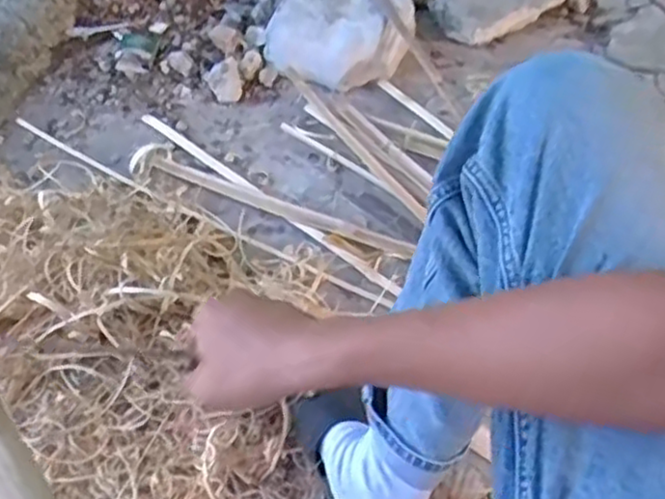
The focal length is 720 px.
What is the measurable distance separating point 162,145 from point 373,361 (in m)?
0.851

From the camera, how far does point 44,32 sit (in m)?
1.342

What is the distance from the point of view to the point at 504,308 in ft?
1.340

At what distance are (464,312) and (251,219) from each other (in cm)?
71.9

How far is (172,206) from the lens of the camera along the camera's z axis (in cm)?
104.2

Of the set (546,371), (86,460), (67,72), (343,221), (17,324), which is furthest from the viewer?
(67,72)

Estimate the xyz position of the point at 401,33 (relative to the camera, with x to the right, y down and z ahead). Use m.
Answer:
(0.118, -0.374, 1.236)

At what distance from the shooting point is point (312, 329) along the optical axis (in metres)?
0.454

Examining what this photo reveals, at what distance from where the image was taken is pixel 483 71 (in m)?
1.297

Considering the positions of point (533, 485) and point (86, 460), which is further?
point (86, 460)

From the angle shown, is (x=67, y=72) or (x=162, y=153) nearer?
(x=162, y=153)

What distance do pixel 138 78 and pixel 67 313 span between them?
61.3cm

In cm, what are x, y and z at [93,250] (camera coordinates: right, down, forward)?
(-29.2, 0.1, 86.0)

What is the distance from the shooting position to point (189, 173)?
3.745 ft

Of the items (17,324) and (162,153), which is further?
(162,153)

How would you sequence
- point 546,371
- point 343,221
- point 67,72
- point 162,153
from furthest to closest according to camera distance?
point 67,72
point 162,153
point 343,221
point 546,371

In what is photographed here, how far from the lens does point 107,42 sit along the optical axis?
4.489ft

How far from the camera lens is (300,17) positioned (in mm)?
1267

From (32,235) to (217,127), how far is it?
0.428 m

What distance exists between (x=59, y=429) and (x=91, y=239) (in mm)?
234

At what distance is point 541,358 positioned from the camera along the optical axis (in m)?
0.389

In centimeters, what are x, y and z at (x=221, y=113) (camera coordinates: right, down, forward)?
(-19.7, -24.2, 125.6)

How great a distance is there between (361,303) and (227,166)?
35.9 cm
